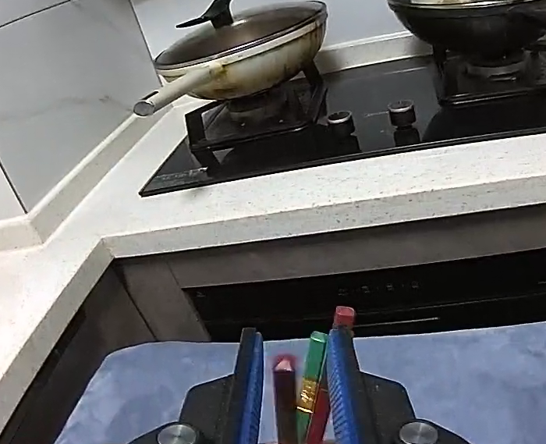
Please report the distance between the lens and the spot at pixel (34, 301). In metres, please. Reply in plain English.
The range from the camera to the spot at pixel (34, 301) is 0.596 m.
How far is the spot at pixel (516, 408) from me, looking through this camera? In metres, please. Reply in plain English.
The spot at pixel (516, 408) lies at roughly 0.335 m from the camera.
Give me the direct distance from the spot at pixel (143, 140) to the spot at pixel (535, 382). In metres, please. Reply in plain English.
The vector from the spot at pixel (143, 140) to the spot at pixel (535, 382) has a length of 0.897 m.
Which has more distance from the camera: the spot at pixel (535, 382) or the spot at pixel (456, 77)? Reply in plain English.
Comparing how far the spot at pixel (456, 77) and the spot at pixel (535, 382) are from the camera, the farther is the spot at pixel (456, 77).
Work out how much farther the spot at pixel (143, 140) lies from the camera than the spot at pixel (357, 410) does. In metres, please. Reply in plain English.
Compared with the spot at pixel (357, 410), the spot at pixel (143, 140) is farther from the lens by 0.936 m.
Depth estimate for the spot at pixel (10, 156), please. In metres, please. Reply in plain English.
The spot at pixel (10, 156) appears at a camera distance of 0.701 m.
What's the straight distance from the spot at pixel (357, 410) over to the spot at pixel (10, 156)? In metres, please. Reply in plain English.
The 3D distance between the spot at pixel (357, 410) and the spot at pixel (10, 156) comes to 0.772 m.
